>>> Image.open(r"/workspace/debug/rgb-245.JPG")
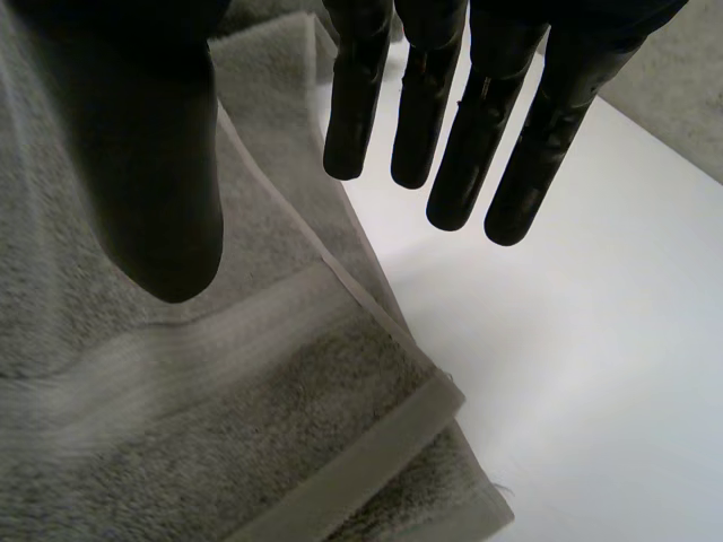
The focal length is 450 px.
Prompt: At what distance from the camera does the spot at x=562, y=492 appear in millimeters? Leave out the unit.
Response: 215

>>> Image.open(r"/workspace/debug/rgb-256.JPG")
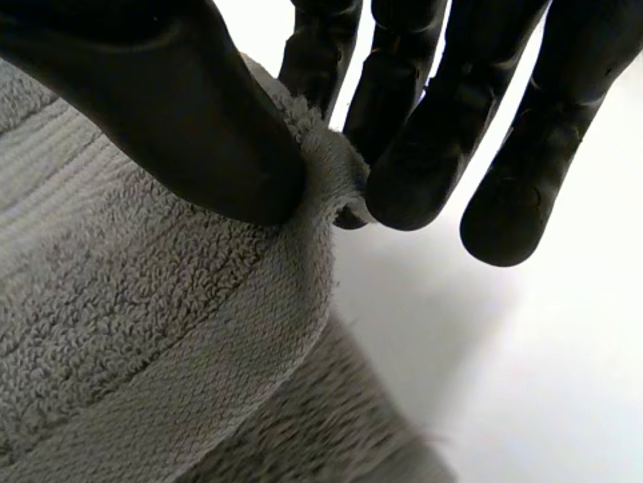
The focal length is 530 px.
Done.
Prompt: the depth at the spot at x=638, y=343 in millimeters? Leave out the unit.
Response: 212

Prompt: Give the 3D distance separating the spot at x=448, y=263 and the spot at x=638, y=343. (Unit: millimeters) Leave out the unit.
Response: 89

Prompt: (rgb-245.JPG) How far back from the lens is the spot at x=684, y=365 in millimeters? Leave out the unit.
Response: 297

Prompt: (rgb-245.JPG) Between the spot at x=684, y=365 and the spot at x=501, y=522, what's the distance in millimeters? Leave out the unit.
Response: 190

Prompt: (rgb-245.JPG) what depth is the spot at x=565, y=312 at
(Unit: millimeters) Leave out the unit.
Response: 299

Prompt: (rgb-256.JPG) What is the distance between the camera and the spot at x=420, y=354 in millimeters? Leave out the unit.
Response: 172

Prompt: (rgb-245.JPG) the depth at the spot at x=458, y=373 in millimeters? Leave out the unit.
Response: 244

